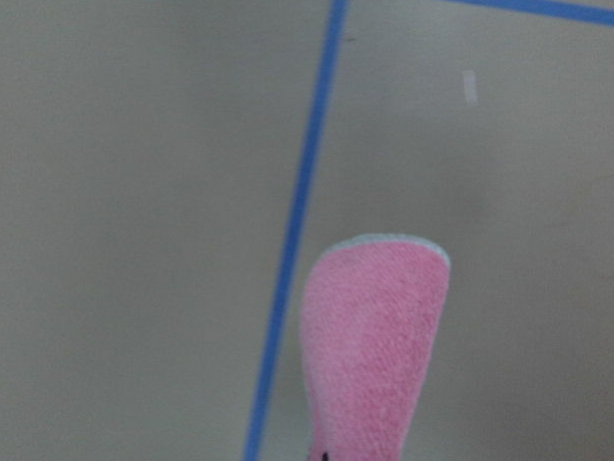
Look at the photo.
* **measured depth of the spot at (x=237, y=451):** 30.9 centimeters
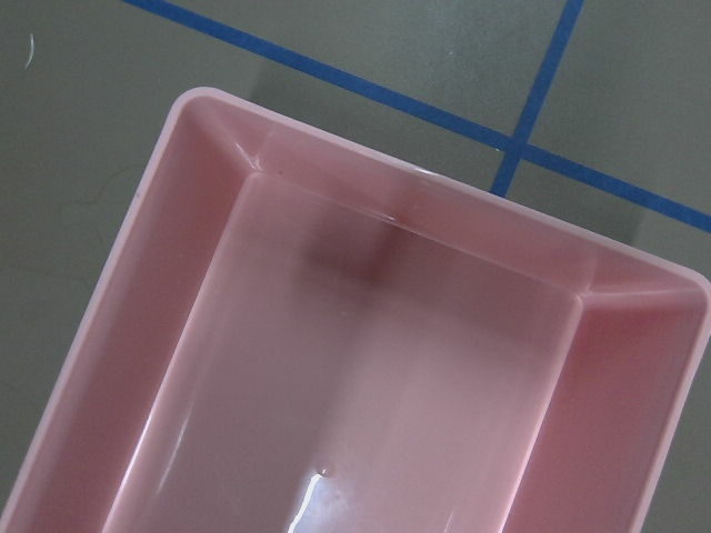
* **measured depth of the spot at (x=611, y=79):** 32.3 centimeters
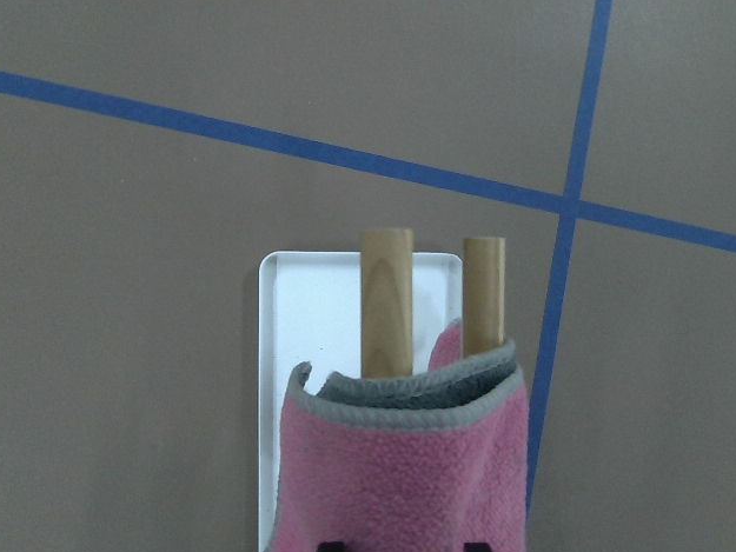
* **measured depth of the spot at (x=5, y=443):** 25.6 centimeters
